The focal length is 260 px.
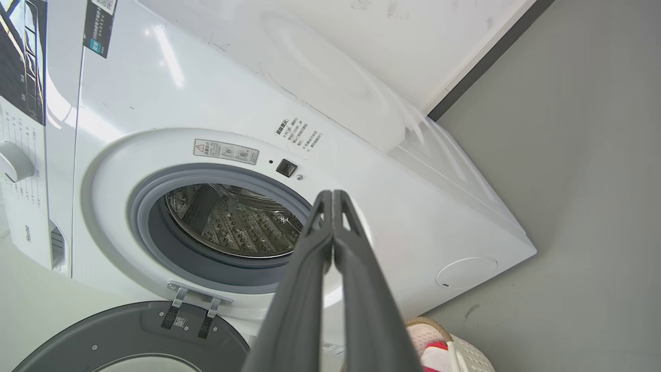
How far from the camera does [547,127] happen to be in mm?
559

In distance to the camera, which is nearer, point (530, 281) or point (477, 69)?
point (530, 281)

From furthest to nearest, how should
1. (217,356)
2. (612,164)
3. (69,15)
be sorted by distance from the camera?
(217,356), (612,164), (69,15)

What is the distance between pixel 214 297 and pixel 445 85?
92.3 cm

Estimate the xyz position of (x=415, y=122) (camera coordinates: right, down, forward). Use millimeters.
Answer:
(212, -146, 617)

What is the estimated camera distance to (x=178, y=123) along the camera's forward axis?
29.0cm

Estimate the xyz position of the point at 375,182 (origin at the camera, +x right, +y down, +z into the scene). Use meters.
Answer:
(0.062, 0.000, 0.340)

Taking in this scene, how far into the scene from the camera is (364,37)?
0.77 meters

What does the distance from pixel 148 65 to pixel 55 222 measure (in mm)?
370

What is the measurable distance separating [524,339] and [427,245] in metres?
0.24

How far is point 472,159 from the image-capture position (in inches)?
27.96

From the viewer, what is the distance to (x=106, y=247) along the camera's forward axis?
459 mm

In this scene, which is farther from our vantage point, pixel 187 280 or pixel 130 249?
pixel 187 280

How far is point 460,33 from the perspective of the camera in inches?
29.77

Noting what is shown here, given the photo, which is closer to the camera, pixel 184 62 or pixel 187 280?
pixel 184 62

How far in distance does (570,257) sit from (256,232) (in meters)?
0.77

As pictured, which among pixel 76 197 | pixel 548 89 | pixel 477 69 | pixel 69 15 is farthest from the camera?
pixel 477 69

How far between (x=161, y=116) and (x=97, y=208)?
247 millimetres

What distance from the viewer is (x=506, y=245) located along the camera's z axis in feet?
1.41

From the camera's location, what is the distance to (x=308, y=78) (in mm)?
340

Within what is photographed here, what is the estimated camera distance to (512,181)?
57.6 cm

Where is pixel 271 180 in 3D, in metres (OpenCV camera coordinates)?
(-0.082, -0.004, 0.365)

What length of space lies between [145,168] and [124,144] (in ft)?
0.14
